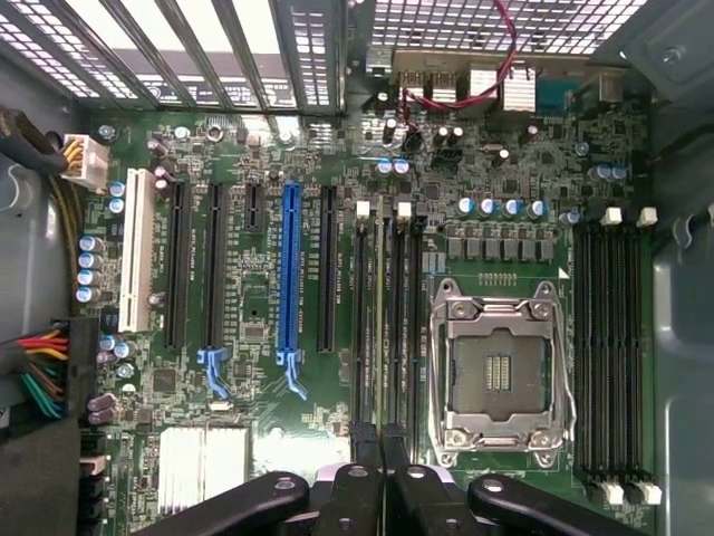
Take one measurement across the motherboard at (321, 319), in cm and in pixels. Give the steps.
Actual span ≈ 30.3 cm
Edges: (101, 322), (646, 315)
Span in pixels = √((646 - 101)² + (322 - 315)²) = 545 px
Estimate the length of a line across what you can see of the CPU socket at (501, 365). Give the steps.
Actual span ≈ 8.3 cm
Edges: (500, 450), (502, 298)
Span in pixels = √((502 - 500)² + (450 - 298)²) = 152 px
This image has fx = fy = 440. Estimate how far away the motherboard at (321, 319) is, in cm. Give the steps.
Distance from the camera = focal length × actual span / span in pixels = 440 × 30.3 / 545 = 24.5 cm
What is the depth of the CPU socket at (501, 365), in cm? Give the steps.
Distance from the camera = focal length × actual span / span in pixels = 440 × 8.3 / 152 = 24.0 cm
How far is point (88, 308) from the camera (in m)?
0.238
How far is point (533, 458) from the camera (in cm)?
24.2
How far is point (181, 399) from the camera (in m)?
0.238
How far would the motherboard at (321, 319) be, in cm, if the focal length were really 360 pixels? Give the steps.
Distance from the camera = focal length × actual span / span in pixels = 360 × 30.3 / 545 = 20.0 cm
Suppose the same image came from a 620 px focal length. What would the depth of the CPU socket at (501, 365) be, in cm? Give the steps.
Distance from the camera = focal length × actual span / span in pixels = 620 × 8.3 / 152 = 33.9 cm
